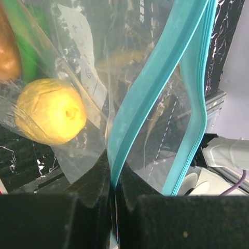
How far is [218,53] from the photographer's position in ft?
2.06

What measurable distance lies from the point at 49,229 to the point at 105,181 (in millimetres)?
62

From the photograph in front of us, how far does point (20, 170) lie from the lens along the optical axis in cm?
37.7

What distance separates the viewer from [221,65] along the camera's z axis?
0.69m

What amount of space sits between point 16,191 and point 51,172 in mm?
68

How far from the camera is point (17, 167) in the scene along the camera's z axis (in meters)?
0.37

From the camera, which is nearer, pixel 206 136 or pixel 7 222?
pixel 7 222

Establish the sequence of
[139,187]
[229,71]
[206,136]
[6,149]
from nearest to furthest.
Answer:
[139,187] < [6,149] < [206,136] < [229,71]

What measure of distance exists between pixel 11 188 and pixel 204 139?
43.5 cm

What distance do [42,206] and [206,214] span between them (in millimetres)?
23

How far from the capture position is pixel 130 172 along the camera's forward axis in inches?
4.00

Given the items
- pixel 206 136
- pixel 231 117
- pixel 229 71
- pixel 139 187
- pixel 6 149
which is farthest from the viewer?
pixel 231 117

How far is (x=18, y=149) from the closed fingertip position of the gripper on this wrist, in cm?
26.2

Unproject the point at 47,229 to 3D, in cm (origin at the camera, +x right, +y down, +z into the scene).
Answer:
(-1.0, 1.4, 2.9)

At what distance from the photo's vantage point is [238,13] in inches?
23.59

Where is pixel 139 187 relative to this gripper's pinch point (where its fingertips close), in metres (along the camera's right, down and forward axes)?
(0.014, 0.005, -0.064)

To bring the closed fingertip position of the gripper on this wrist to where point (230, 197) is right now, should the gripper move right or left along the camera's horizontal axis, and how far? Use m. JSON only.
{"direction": "right", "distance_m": 0.023}

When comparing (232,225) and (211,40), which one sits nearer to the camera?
(232,225)

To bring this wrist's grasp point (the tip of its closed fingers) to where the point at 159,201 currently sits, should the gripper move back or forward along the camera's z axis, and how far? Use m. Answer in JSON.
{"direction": "back", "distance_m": 0.116}

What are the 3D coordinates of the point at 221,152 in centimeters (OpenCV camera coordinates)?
(21.3, 6.1, 49.7)

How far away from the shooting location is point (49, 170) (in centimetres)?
42.2

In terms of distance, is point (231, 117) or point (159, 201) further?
point (231, 117)

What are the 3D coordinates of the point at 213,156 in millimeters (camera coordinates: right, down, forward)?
(203, 75, 521)

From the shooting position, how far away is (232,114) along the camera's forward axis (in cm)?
80.3

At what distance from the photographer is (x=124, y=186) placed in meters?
0.09
